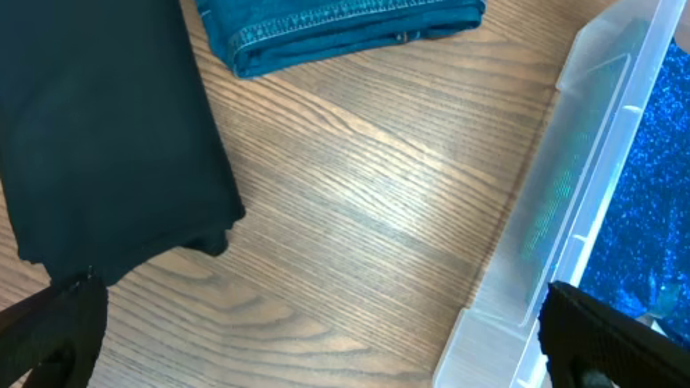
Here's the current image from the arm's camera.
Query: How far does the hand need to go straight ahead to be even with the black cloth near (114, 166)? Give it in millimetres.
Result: About 197 mm.
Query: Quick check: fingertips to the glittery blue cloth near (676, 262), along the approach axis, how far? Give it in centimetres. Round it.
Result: 21 cm more.
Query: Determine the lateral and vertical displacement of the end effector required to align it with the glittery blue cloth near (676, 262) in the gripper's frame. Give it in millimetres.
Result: In the gripper's frame, pointing the fingers straight at the glittery blue cloth near (676, 262) calls for a shift of 291 mm to the right and 179 mm down.
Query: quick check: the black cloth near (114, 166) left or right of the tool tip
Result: It's left for the black cloth near (114, 166).
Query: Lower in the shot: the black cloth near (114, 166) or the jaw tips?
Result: In the shot, the jaw tips appear lower than the black cloth near (114, 166).
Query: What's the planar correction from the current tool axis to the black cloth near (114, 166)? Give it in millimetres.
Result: In the tool frame, pointing the fingers straight at the black cloth near (114, 166) calls for a shift of 141 mm to the left and 80 mm down.
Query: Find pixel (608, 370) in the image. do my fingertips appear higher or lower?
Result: In the image, the fingertips appear higher than pixel (608, 370).
